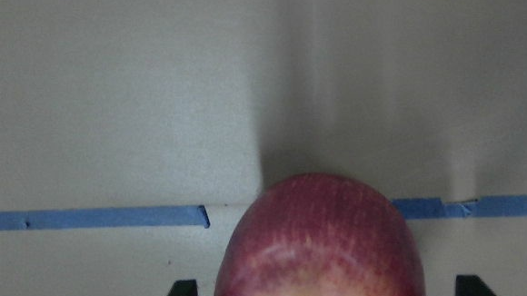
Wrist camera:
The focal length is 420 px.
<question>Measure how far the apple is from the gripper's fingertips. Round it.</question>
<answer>4 cm.</answer>
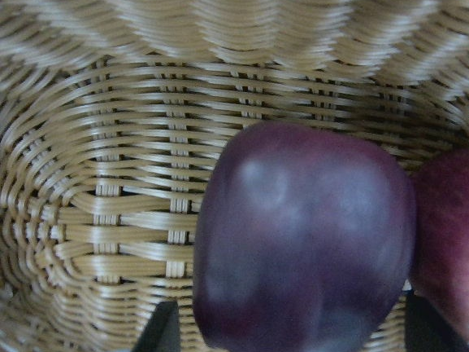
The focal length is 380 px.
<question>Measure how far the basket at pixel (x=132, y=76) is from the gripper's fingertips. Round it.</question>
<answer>12 cm.</answer>
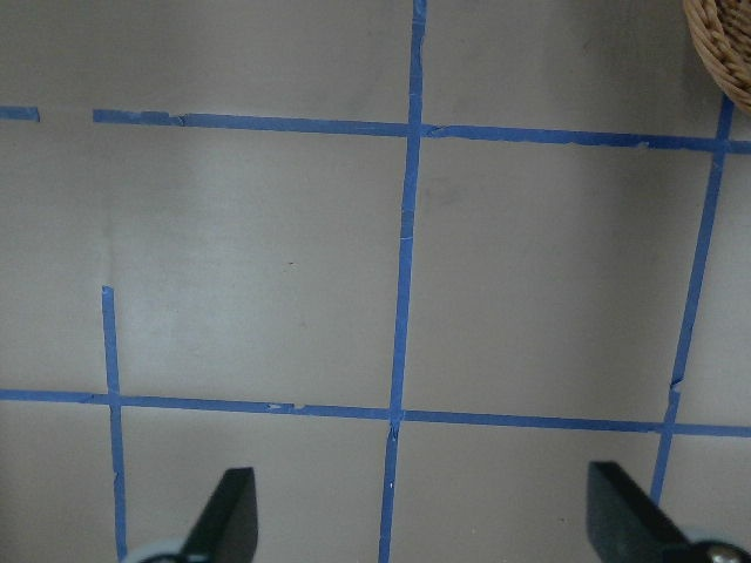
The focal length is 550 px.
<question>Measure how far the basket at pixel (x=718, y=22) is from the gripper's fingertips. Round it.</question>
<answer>34 cm.</answer>
